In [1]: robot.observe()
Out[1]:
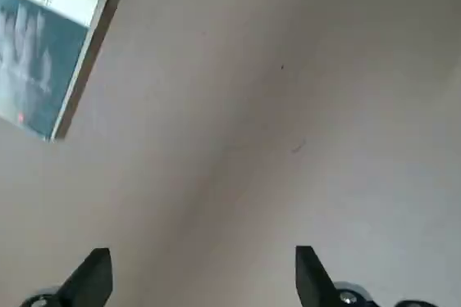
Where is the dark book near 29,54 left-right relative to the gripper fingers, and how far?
left by 0.247 m

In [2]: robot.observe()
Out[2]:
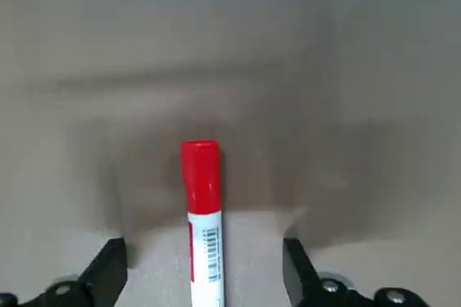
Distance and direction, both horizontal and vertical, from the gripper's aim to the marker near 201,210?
left by 0.001 m and up by 0.027 m

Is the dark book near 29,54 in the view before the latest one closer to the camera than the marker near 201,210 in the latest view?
no

